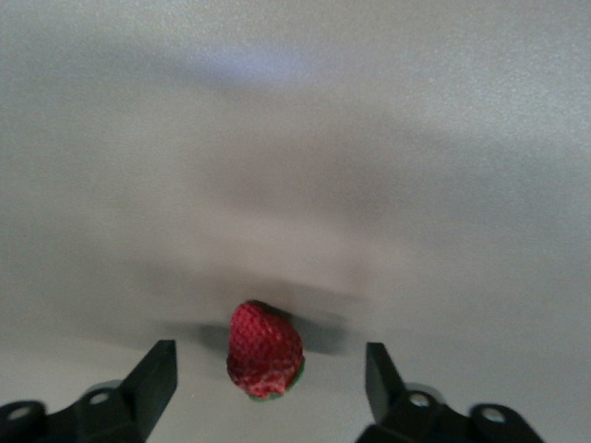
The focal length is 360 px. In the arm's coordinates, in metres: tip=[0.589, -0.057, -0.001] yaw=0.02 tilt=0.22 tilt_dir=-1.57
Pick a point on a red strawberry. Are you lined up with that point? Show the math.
Red strawberry: pixel (265, 359)
Spot straight below the gripper: (274, 352)
Error right in the image ≈ -0.002 m
Error up in the image ≈ 0.015 m
Image right, in the arm's axes = (cos(yaw), sin(yaw)) = (cos(0.02), sin(0.02)) = (1.000, 0.020)
Image up, in the arm's axes = (-sin(yaw), cos(yaw)) = (-0.020, 1.000)
Move = error right × image right + error up × image up = -0.002 × (1.000, 0.020) + 0.015 × (-0.020, 1.000) = (-0.002, 0.015) m
New position = tip + move = (0.589, -0.057) + (-0.002, 0.015) = (0.587, -0.042) m
Distance to move = √((-0.002)² + 0.015²) = 0.015 m
Lined up (within 0.02 m)? 0.015 < 0.02, so yes
